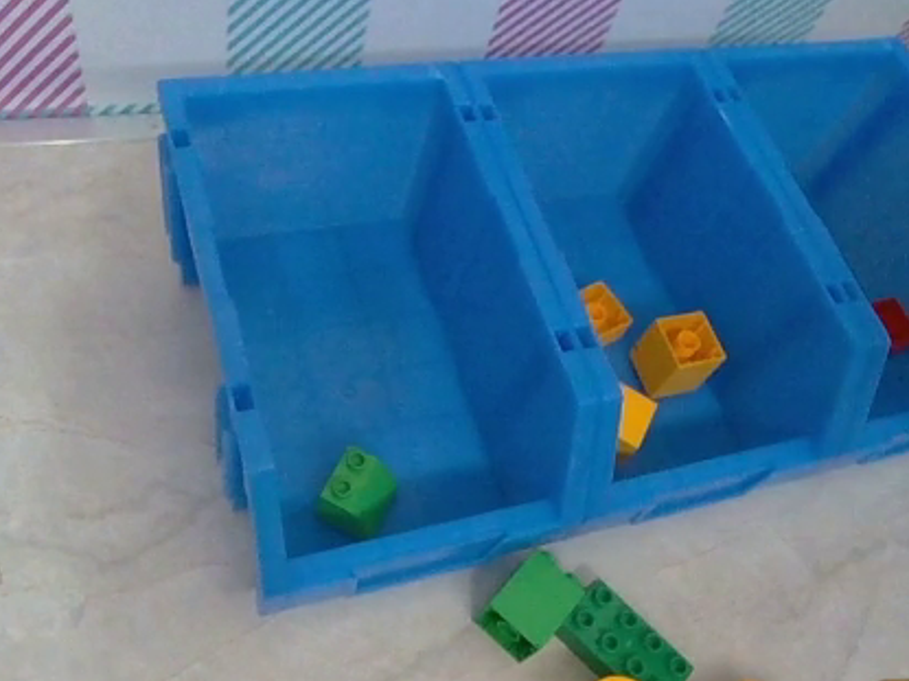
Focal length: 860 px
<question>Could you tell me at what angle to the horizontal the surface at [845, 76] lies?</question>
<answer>85°</answer>
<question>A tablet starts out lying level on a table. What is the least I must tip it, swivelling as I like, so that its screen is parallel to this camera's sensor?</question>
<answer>35°</answer>
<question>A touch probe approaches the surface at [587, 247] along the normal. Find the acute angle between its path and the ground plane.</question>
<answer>89°</answer>
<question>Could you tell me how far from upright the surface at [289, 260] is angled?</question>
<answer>88°</answer>
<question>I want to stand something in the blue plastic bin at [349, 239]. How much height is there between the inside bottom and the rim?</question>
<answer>10.8cm</answer>
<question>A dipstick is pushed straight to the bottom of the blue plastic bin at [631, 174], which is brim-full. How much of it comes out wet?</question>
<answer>11.0cm</answer>
